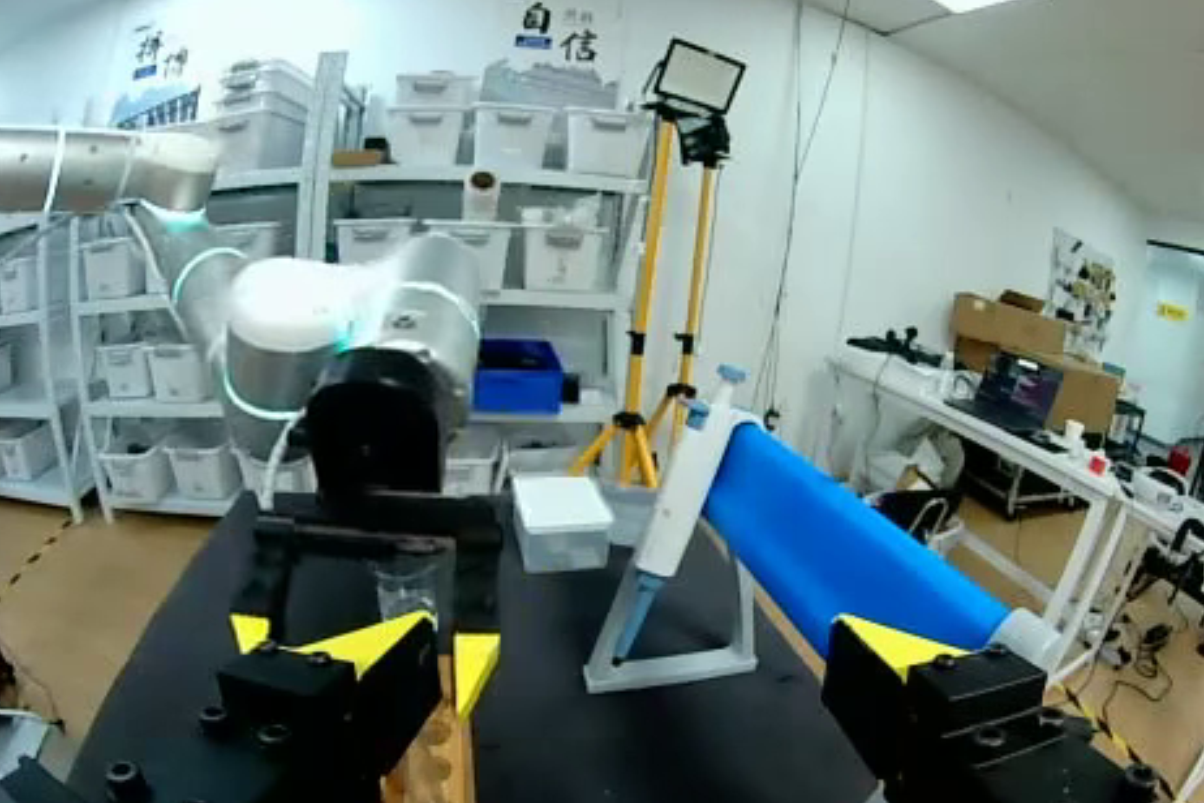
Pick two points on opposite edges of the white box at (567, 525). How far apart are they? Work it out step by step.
Physical size ≈ 10.7 cm
Edges: (517, 525), (611, 525)
Size in the image = 611 - 517 = 94 px
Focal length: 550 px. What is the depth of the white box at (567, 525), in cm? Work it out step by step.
Depth = focal length × physical size / size in the image = 550 × 10.7 / 94 = 62.6 cm
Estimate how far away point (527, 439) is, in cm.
233.0
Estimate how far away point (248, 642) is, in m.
0.182
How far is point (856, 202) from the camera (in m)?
2.550
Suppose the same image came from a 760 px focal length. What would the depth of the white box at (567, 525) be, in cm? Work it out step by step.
Depth = focal length × physical size / size in the image = 760 × 10.7 / 94 = 86.5 cm
